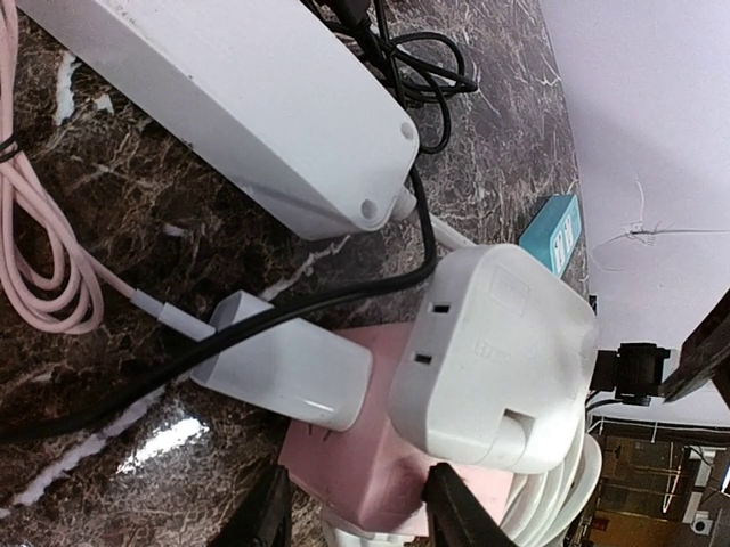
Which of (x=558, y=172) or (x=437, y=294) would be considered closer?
(x=437, y=294)

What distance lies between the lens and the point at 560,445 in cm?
10.0

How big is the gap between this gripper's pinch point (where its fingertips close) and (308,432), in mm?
32

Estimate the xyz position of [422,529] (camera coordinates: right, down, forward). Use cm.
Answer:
(1.9, 7.1, 9.3)

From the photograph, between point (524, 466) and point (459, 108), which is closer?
point (524, 466)

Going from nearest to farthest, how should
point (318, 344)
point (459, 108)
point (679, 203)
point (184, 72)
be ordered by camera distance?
point (184, 72) → point (318, 344) → point (459, 108) → point (679, 203)

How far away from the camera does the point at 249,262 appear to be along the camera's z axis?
139 mm

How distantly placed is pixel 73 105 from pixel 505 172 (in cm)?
31.6

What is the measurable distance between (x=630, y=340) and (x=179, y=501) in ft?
2.683

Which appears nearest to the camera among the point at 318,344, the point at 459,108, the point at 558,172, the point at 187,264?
the point at 318,344

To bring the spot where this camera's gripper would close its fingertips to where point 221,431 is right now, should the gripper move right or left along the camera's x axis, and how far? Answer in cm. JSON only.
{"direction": "left", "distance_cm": 5.1}

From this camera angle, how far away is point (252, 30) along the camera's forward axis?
0.288ft

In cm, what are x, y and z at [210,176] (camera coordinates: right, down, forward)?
(-5.0, -3.4, 12.6)

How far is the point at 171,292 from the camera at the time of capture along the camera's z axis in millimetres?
117

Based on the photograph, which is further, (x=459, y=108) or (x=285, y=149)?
(x=459, y=108)

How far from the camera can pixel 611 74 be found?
51.9cm

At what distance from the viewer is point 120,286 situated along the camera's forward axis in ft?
0.335

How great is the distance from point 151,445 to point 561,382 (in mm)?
130

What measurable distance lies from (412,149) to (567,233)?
0.309 meters

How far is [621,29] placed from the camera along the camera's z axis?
0.485 metres

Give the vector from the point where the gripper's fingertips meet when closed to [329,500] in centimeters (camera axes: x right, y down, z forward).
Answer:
(-1.0, 0.8, 0.3)

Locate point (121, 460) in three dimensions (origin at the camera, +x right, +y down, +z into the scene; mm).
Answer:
(-75, 60, 100)

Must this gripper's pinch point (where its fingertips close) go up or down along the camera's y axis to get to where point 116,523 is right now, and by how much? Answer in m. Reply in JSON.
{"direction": "down", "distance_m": 0.029}

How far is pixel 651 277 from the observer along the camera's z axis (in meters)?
0.589

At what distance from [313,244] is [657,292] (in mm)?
729

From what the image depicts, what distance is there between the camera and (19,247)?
0.081 metres

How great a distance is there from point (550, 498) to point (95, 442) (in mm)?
162
